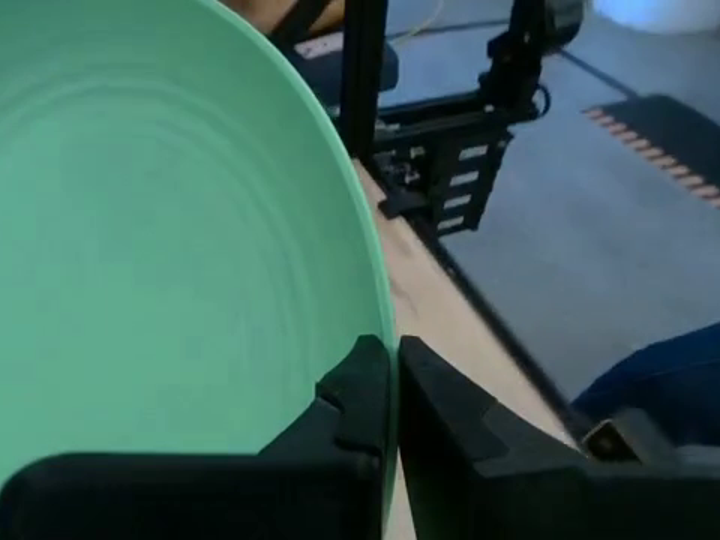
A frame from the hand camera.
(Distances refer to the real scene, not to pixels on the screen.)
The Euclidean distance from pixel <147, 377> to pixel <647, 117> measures 2.7 meters.
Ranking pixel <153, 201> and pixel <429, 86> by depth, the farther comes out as pixel <429, 86>.
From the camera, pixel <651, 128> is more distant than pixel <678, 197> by 0.3 meters.
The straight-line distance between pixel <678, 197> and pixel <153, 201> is 2.2 meters.
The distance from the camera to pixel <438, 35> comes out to 2.6 meters.
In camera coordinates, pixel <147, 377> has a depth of 0.2 meters.
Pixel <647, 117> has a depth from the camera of 2.4 meters.
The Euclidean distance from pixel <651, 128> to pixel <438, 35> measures 1.1 meters.
